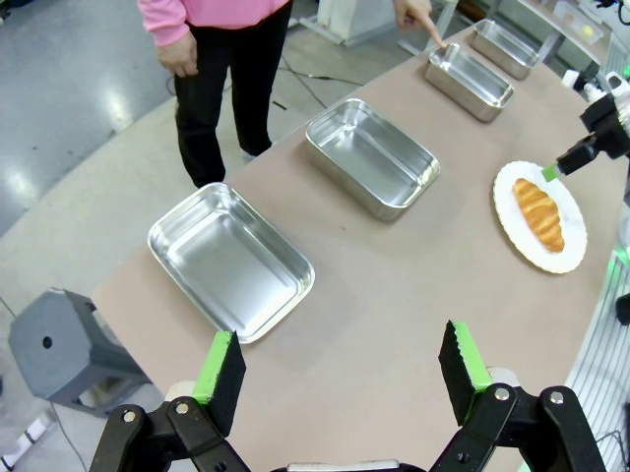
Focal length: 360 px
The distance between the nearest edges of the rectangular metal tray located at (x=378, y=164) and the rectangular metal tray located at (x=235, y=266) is 12 centimetres.
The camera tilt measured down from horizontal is 64 degrees.
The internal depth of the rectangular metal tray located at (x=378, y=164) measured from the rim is 5 centimetres.
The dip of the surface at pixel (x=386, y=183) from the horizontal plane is 3 degrees.
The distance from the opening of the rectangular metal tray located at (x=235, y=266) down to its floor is 4 centimetres.
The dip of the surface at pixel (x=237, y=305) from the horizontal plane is 5 degrees.
